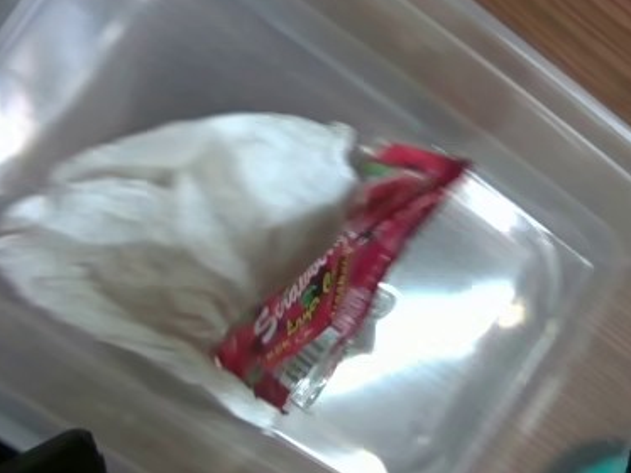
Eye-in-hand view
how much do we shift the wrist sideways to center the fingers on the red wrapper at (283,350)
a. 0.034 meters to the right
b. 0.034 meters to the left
b.
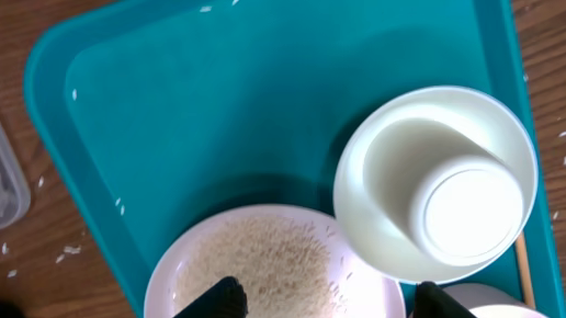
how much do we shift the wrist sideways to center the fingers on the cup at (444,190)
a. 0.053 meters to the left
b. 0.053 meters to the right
b.
